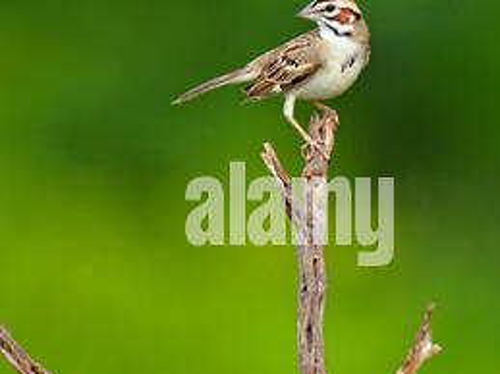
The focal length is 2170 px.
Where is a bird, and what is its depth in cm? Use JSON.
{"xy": [305, 60], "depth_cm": 150.8}
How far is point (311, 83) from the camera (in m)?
1.518
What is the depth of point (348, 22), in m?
1.487
